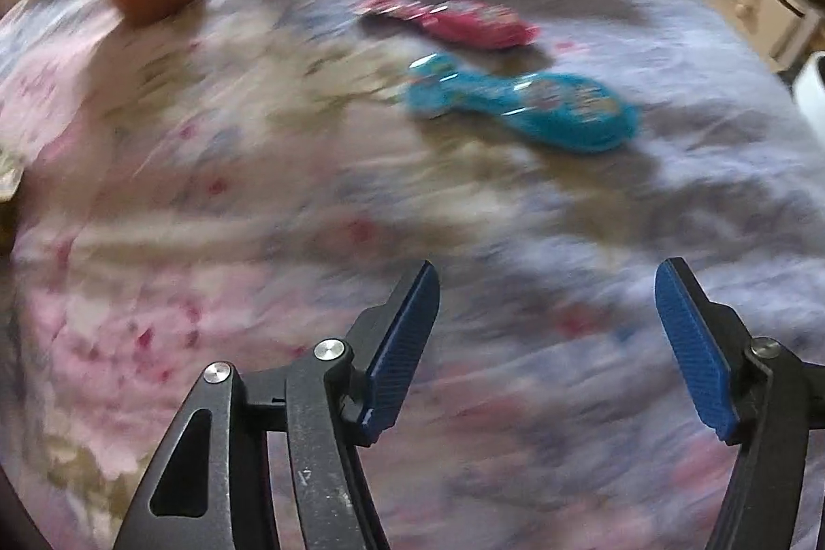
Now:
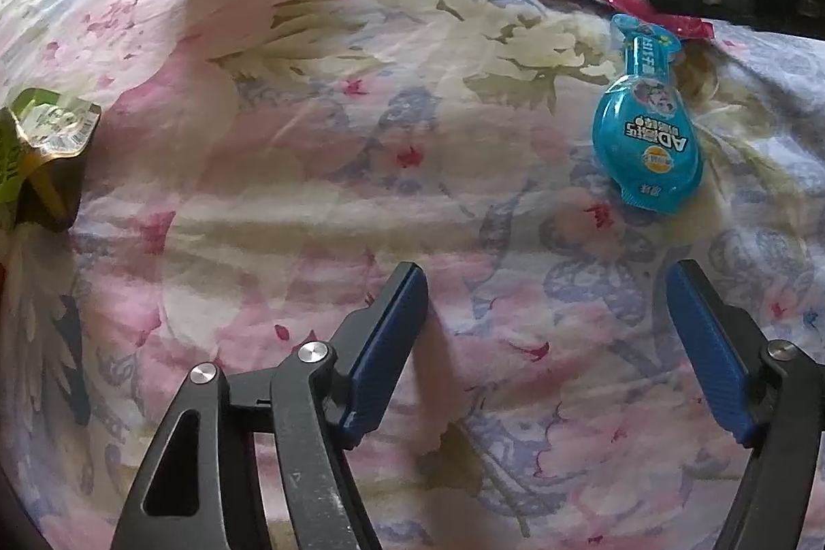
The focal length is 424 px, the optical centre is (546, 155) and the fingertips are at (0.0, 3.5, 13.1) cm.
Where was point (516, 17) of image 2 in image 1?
[326, 52]
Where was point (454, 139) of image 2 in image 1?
[248, 169]
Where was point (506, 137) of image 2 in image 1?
[289, 164]
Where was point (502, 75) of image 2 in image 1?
[296, 109]
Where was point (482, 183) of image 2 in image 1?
[268, 205]
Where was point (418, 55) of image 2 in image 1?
[237, 98]
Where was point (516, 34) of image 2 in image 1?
[321, 69]
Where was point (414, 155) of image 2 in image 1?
[219, 185]
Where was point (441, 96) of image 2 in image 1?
[246, 133]
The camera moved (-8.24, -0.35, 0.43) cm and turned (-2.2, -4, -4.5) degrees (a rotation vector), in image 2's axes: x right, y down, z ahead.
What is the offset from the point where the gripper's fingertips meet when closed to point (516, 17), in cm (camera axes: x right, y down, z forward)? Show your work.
Match in image 1: (326, 52)
Lens distortion: too large to triangulate
Estimated depth ~ 20.9 cm
Right of the camera ~ -1.5 cm
Down from the camera ~ -7.1 cm
Offset = (right, down, depth) - fingertips = (-1.5, -7.1, 20.9) - (0.0, 3.5, 13.1) = (-1.5, -10.6, 7.8) cm
Between the fingers? no
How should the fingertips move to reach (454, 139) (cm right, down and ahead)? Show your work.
Match in image 1: (248, 169)
Lens distortion: too large to triangulate
Estimated depth ~ 15.7 cm
Right of the camera = (x - centre x) * depth / focal length = (454 - 546) * 15.7 / 424 = -3.4 cm
Down from the camera = (y - centre y) * depth / focal length = (139 - 155) * 15.7 / 424 = -0.6 cm
Offset = (right, down, depth) - fingertips = (-3.4, -0.6, 15.7) - (0.0, 3.5, 13.1) = (-3.4, -4.1, 2.6) cm
Between the fingers? no
